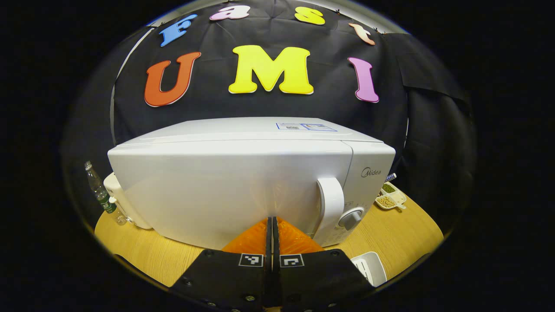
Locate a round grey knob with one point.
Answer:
[351,219]

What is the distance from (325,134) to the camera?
0.15 m

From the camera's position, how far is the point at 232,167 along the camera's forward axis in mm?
108

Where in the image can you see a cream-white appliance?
[113,187]

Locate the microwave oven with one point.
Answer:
(243, 181)

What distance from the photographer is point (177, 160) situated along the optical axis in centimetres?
10.1

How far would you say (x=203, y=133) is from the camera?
0.14 meters

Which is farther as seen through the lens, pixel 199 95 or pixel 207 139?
pixel 199 95

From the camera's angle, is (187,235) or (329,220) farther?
(187,235)

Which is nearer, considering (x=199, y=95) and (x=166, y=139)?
(x=166, y=139)

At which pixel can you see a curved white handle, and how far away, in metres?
(331,203), 0.105 metres

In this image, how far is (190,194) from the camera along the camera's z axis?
4.63 inches

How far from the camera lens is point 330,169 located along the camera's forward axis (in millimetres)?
116

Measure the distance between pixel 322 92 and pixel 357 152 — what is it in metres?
0.52

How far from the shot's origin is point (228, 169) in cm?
10.8

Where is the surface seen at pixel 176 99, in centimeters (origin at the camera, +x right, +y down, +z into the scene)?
(-40.9, -27.0, 41.0)

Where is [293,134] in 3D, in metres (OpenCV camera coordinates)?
(0.018, -0.027, 0.140)

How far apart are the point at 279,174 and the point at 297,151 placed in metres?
0.03

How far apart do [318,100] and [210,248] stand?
0.64m

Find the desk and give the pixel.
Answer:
(399,234)

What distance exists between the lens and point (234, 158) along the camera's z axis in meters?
0.10

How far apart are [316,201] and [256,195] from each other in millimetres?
61
